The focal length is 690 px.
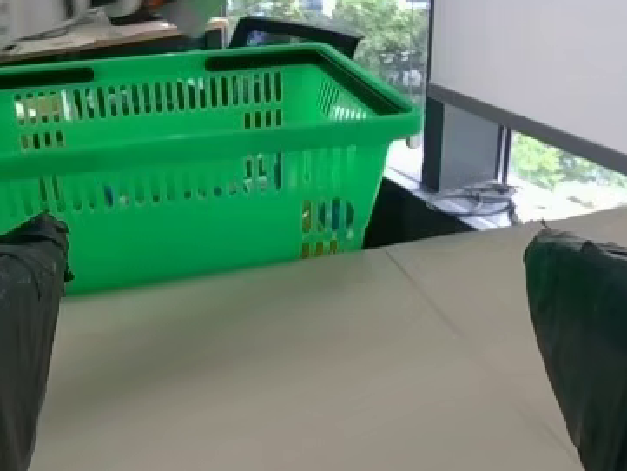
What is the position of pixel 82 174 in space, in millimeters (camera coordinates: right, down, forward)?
(-170, -45, 488)

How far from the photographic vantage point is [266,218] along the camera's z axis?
0.55 metres

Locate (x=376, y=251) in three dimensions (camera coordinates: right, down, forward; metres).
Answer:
(0.051, 0.013, 0.592)

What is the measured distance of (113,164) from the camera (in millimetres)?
476

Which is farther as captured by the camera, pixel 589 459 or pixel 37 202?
pixel 37 202

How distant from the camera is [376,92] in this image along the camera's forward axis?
61.5 cm

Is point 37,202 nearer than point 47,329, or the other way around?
point 47,329

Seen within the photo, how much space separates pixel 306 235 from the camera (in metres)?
0.57

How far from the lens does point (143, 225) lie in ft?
1.73

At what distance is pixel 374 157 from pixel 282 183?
0.08m

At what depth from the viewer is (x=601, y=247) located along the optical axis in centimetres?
9.2

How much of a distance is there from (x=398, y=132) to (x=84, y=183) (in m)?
0.24

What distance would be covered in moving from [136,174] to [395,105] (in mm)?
221

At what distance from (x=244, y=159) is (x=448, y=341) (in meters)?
0.20

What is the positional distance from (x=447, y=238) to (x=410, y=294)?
0.10 metres

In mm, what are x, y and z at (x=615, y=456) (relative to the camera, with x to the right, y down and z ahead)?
(34, 25, 84)

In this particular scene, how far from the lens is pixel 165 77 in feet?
2.41

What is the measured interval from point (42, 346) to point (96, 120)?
2.246ft

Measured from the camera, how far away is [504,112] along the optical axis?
3.732 ft

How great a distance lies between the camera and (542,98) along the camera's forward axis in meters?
1.06
